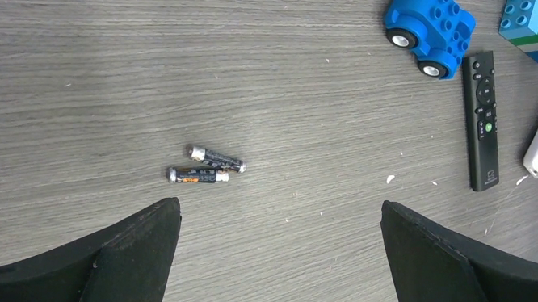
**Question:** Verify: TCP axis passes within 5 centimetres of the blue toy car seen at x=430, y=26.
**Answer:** No

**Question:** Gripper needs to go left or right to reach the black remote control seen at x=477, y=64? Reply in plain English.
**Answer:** Aligning the TCP with the black remote control seen at x=477, y=64 requires a shift to the right.

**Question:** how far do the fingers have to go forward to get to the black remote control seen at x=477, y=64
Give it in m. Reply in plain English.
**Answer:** For the fingertips to be even with the black remote control seen at x=477, y=64, the arm must advance 0.225 metres.

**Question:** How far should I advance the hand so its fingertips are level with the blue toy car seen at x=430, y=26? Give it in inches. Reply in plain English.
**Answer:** The blue toy car seen at x=430, y=26 lies ahead of the gripper tips, along the gripper axis, by 7.6 inches.

